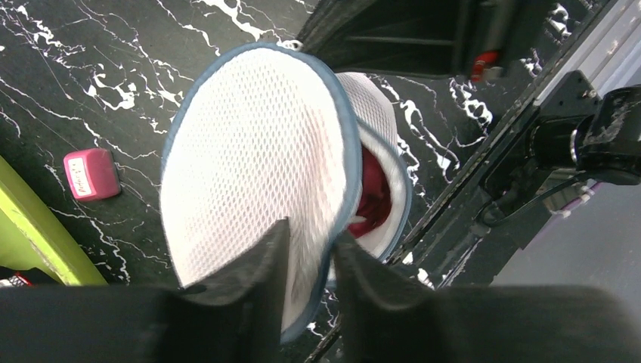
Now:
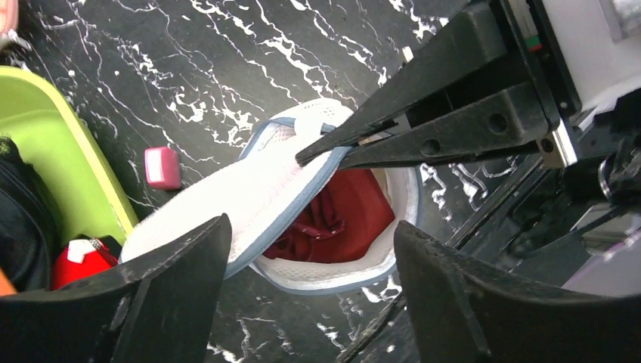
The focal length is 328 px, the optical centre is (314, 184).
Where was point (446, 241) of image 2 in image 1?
[420, 217]
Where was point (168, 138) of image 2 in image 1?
[93, 133]
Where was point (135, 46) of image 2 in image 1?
[21, 8]
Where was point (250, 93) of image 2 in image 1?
[191, 68]
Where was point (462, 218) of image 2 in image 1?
[436, 192]
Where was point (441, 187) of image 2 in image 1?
[415, 163]
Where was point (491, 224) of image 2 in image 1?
[464, 195]
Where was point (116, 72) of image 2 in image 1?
[2, 48]
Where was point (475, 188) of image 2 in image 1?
[448, 160]
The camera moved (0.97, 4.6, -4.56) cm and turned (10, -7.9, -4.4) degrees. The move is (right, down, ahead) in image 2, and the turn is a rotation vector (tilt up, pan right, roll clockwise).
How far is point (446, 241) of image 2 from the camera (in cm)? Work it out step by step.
In image 1: (420, 217)
Lens distortion: small
Without the rotation = (420, 217) rotated by (-10, 7.9, 4.4) degrees = (472, 291)
Disparity in y = 291 - 241 = 50 px
Pixels from centre = 291 - 184 = 107 px
Depth = (focal length * move down - pixels from centre * move ahead) / disparity = (328 * 4.6 - 107 * (-4.56)) / 50 = (1508.8 - (-487.92)) / 50 = 1996.72 / 50 = 39.9 cm
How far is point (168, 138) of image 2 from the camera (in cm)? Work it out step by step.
In image 1: (93, 133)
Lens distortion: small
Without the rotation = (93, 133) rotated by (-10, 7.9, 4.4) degrees = (158, 179)
Disparity in y = 179 - 138 = 41 px
Pixels from centre = 179 - 184 = -5 px
Depth = (focal length * move down - pixels from centre * move ahead) / disparity = (328 * 4.6 - (-5) * (-4.56)) / 41 = (1508.8 - 22.8) / 41 = 1486 / 41 = 36.2 cm
